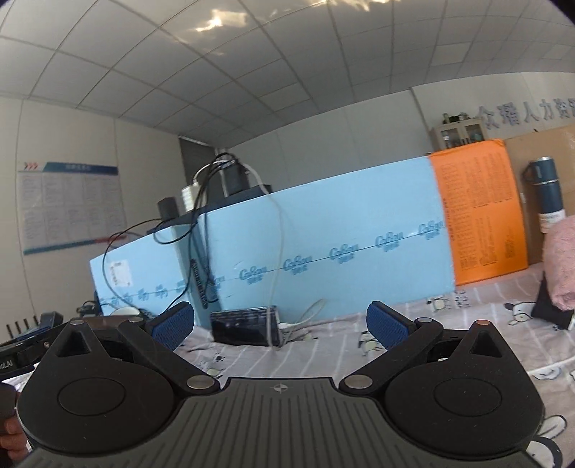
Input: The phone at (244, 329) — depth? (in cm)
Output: Somewhere near 47.5 centimetres.
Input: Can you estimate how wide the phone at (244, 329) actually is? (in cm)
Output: Around 6.7 centimetres across.
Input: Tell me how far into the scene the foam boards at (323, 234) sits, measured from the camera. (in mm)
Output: Roughly 476 millimetres from the viewpoint.
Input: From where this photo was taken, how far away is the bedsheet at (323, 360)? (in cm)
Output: 34.9 centimetres from the camera.
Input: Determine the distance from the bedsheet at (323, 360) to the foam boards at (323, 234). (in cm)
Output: About 22.1 centimetres, straight-line.
